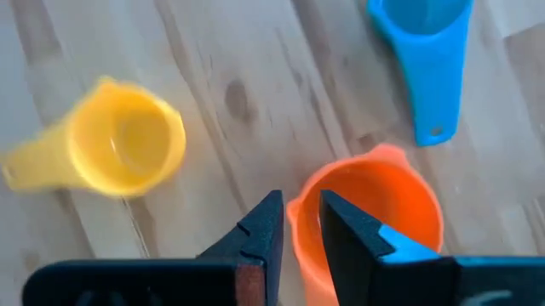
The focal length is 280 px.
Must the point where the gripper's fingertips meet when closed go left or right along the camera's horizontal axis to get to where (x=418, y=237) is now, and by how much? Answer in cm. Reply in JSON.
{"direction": "right", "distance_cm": 7.2}

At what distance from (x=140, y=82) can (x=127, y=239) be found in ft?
0.418

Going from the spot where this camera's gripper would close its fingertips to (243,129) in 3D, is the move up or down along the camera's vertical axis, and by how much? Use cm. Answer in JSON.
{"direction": "up", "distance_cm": 3.7}

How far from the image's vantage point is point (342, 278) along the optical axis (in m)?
0.080

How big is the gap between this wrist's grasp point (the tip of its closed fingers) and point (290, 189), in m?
0.104

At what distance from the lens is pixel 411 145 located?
207 mm

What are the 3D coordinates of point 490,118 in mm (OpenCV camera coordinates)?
(157, -26, 203)

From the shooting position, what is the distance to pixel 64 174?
18.1 centimetres

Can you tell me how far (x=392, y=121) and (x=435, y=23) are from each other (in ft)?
0.230

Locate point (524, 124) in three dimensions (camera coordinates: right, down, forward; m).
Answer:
(0.181, -0.022, 0.201)

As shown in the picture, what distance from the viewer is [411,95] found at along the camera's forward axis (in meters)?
0.189

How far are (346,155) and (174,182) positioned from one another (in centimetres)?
13.6

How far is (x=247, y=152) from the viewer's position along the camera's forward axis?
8.43 inches

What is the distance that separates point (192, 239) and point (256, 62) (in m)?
0.148

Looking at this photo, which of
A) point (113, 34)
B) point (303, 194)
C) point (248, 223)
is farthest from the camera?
point (113, 34)

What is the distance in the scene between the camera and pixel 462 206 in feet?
0.677

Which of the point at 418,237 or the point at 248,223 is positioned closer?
the point at 248,223

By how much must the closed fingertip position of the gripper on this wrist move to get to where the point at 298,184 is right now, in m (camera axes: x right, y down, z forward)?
(0.005, 0.005, 0.104)

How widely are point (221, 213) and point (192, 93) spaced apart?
0.097 m

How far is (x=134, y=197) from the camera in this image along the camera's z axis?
221mm

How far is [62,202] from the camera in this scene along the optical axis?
0.736 ft

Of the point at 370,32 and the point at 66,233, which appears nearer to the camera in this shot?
the point at 370,32

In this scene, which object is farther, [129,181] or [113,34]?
[113,34]

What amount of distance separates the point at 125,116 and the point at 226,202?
0.328 feet

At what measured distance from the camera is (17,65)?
0.222 metres

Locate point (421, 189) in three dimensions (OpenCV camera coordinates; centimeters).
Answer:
(8.1, 2.0, 15.5)

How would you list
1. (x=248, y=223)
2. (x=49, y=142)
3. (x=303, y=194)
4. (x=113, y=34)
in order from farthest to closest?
1. (x=113, y=34)
2. (x=49, y=142)
3. (x=303, y=194)
4. (x=248, y=223)
